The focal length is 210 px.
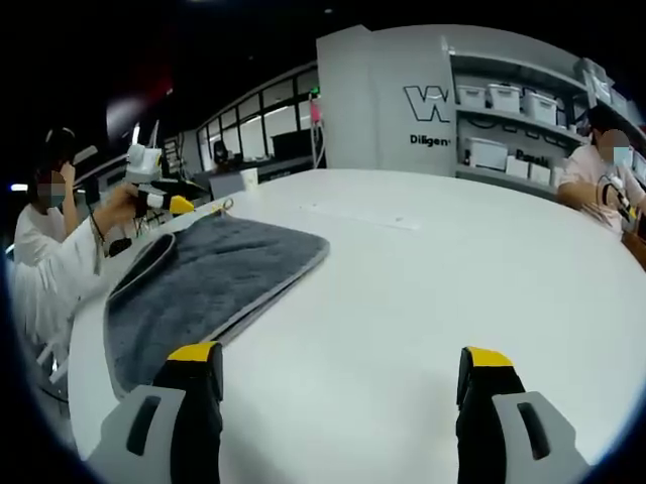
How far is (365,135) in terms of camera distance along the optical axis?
2327 mm

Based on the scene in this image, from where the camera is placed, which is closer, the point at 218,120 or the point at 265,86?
the point at 265,86

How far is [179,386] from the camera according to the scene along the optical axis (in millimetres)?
55

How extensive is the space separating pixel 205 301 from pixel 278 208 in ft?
1.143

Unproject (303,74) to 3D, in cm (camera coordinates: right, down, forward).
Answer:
(-57.6, -322.9, 282.9)

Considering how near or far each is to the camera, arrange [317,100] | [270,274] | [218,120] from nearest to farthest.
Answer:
[270,274]
[317,100]
[218,120]

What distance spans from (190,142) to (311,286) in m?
7.332

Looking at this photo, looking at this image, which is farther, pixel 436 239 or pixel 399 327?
pixel 436 239

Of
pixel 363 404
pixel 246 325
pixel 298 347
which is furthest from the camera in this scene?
pixel 246 325

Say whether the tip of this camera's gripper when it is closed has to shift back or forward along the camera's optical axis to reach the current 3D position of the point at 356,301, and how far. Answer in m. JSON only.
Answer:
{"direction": "forward", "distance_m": 0.069}

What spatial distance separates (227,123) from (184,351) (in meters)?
6.174

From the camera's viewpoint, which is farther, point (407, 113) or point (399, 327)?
point (407, 113)

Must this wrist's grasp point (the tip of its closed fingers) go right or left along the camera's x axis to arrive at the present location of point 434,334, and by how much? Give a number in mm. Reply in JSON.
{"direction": "right", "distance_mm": 69}

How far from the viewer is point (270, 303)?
0.661ft

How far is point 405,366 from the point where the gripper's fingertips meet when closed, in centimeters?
4.6

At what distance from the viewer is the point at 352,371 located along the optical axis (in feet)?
0.434

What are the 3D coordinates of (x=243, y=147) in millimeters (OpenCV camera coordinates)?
(-2248, -2576, 4455)

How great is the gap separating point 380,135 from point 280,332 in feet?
8.671

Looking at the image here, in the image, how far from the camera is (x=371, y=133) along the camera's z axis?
2.283 meters

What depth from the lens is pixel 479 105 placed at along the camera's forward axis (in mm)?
1243

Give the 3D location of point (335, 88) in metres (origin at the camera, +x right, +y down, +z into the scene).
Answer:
(0.006, -2.109, 2.148)

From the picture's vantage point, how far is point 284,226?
387mm

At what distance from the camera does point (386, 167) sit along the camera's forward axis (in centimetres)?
247.8

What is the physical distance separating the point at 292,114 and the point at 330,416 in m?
4.358

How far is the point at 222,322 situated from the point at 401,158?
2.646 m

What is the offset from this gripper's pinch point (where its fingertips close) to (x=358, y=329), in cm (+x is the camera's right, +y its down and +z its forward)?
(0.8, 0.8, 3.9)

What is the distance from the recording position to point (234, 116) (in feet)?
13.583
